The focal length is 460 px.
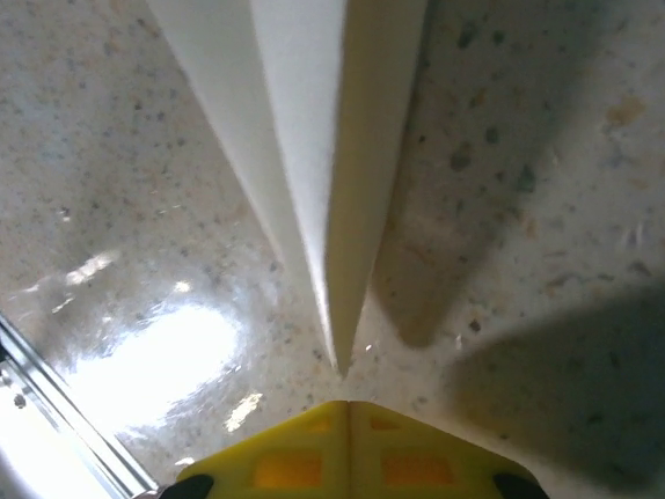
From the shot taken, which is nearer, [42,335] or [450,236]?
[450,236]

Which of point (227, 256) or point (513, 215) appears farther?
point (227, 256)

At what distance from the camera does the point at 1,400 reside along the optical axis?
38.2 centimetres

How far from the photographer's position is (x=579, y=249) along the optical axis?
0.060 m

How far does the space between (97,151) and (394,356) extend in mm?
104

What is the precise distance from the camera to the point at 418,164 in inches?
2.78

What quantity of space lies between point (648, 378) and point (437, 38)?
0.180ft

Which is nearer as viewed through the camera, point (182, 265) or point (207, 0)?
point (207, 0)

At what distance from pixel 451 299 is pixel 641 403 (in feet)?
0.100

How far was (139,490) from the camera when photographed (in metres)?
0.235

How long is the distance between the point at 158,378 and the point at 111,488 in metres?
0.158

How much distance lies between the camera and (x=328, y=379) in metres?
0.103

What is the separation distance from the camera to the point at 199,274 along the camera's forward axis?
12.2 centimetres

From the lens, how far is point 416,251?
0.077 metres

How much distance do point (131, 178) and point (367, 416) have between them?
0.091 m

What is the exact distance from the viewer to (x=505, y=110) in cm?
6.0

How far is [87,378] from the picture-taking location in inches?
8.57

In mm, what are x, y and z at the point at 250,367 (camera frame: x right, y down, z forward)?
(-22, 32, 122)

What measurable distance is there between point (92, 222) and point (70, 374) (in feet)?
0.404

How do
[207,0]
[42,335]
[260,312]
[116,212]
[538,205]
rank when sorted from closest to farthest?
[538,205], [207,0], [260,312], [116,212], [42,335]

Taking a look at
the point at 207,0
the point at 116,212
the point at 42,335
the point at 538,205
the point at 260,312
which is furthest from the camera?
the point at 42,335

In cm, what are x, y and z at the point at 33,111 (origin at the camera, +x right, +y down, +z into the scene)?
(-9.8, -4.5, 15.1)

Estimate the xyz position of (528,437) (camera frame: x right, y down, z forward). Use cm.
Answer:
(3.3, 3.2, 7.5)
